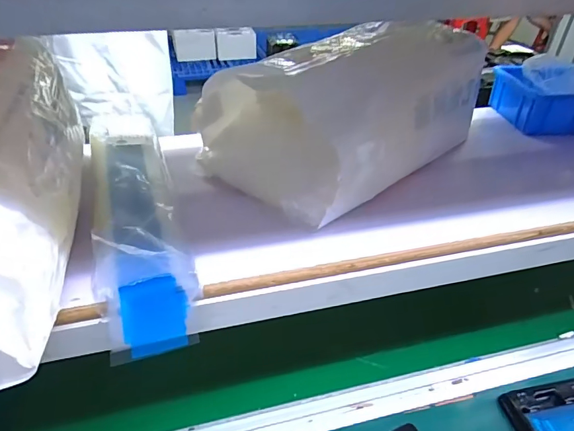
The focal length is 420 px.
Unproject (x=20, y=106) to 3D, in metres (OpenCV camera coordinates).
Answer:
(-0.226, -0.092, 0.357)

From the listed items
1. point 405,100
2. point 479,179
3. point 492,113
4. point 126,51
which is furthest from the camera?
point 126,51

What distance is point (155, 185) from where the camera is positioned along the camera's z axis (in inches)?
18.10

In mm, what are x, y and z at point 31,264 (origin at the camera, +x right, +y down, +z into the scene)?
(-177, 34, 293)

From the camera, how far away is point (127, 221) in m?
0.406

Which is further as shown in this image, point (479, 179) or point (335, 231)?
point (479, 179)

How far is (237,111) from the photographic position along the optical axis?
518 mm

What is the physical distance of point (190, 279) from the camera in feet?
1.184

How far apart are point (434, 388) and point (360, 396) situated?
0.100m

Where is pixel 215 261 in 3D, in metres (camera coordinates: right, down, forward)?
(-0.067, 0.044, 0.401)

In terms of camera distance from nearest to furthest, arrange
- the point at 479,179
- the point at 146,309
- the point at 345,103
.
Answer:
the point at 146,309, the point at 345,103, the point at 479,179

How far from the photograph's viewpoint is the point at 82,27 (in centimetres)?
23.7

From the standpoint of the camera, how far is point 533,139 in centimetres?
60.5

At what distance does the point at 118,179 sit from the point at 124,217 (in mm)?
72

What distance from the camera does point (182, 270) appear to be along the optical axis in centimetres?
36.0

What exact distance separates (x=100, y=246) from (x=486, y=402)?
1.608 ft

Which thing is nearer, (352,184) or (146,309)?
(146,309)

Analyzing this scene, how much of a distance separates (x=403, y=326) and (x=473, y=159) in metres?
0.271

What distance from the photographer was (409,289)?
43.8 centimetres

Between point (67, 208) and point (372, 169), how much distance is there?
0.954 ft

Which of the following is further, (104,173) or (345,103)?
(104,173)

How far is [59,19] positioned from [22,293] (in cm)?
17.4

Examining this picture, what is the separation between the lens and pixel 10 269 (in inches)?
10.80
